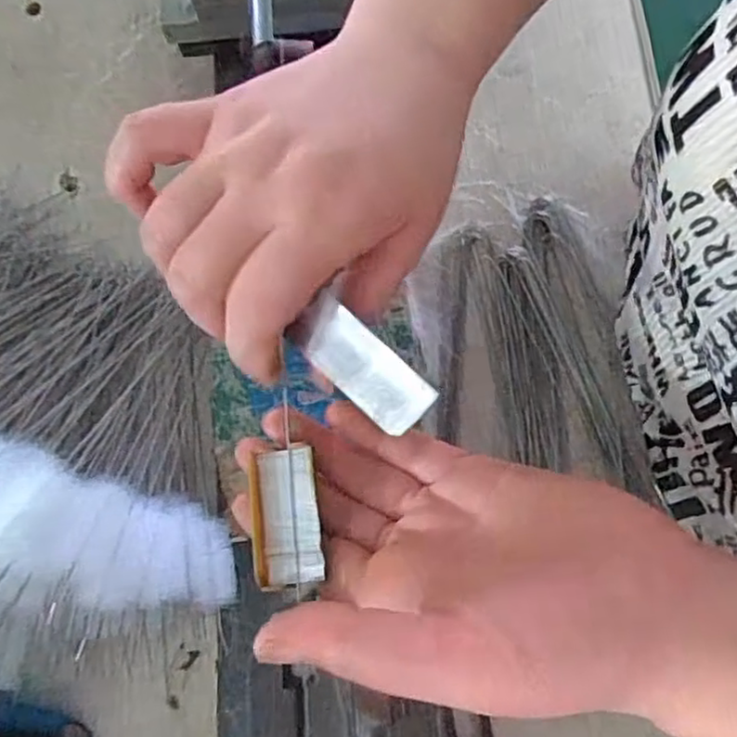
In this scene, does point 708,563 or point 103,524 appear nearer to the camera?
point 708,563

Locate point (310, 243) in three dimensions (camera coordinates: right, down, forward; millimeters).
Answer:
(-17, -37, 203)

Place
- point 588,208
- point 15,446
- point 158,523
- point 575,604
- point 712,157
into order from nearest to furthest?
point 575,604
point 712,157
point 15,446
point 158,523
point 588,208

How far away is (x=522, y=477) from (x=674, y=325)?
9.4 centimetres

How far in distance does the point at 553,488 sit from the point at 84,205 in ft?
1.171

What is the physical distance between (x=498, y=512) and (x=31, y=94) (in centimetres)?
43.6

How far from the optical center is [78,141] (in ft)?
1.492

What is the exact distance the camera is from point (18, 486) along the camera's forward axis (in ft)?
0.816

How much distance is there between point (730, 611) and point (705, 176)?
0.414ft

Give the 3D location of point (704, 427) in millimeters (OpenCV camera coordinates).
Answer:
(128, 22, 257)

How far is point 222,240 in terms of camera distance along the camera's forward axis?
0.207 m

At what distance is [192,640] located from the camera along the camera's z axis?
1.206 feet

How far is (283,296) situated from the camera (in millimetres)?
205

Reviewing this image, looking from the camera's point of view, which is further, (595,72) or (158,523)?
(595,72)

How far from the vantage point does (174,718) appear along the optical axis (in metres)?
0.356

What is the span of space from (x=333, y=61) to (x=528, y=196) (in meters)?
0.232

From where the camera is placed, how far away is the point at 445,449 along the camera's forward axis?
0.247 metres

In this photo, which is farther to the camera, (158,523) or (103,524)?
(158,523)

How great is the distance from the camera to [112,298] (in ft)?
1.275

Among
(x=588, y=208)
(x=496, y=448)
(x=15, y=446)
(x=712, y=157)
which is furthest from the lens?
(x=588, y=208)

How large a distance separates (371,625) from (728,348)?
138mm

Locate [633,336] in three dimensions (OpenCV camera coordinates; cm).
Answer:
(12.0, -1.5, 30.7)

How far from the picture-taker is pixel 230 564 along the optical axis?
1.064ft
